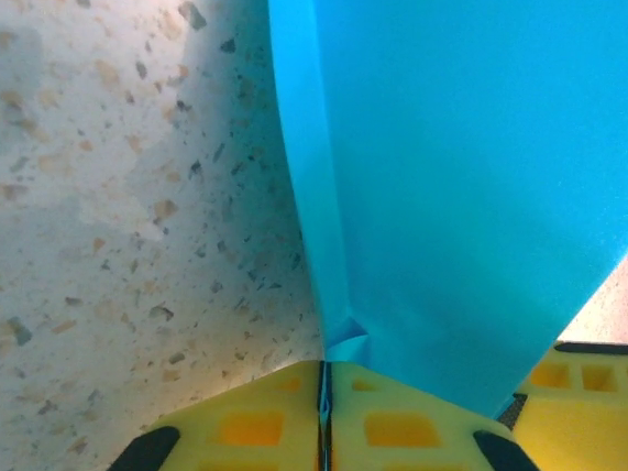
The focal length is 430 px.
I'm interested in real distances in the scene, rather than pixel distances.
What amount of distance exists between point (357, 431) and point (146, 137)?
5.7 cm

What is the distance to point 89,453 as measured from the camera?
0.077 m

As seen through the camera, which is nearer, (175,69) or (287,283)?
(175,69)

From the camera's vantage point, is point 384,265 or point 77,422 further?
point 384,265

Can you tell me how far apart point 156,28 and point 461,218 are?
6.4 centimetres

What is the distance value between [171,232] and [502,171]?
2.43 inches

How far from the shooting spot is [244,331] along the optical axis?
0.306ft

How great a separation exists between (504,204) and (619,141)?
21 millimetres

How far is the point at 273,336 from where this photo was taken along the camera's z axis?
0.099m

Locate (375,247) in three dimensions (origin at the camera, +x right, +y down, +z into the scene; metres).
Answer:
(0.014, 0.003, 0.094)

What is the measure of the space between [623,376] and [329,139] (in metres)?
0.101

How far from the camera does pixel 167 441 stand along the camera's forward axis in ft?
0.201

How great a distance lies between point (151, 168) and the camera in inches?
2.82

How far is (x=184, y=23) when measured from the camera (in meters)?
0.069

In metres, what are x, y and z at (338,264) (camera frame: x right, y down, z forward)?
(0.005, 0.007, 0.097)

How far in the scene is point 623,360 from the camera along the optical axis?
11.7 cm

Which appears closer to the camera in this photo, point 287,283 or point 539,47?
point 539,47

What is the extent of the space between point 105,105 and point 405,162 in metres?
0.054

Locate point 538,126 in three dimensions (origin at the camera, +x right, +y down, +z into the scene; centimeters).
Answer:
(3.9, -1.9, 7.4)

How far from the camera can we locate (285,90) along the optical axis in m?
0.081

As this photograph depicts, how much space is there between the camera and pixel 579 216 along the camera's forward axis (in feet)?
0.249
